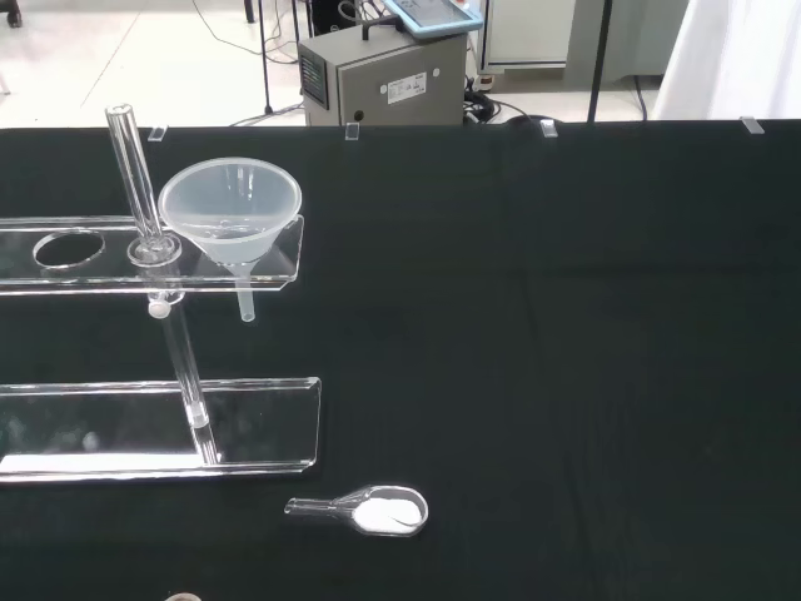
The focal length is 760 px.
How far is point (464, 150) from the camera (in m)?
1.007
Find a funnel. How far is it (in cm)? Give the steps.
Location: (232, 219)
Edges: (205, 253), (296, 180)
Span in the image = sqrt((296 - 205)**2 + (253 - 180)**2) = 117 px
Actual span ~ 7.6 cm
Distance = focal length * actual span / span in the image = 760 * 7.6 / 117 = 49.4 cm
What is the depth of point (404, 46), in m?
2.095
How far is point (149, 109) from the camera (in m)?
2.673
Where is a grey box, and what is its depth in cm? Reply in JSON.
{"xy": [388, 78], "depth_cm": 210.8}
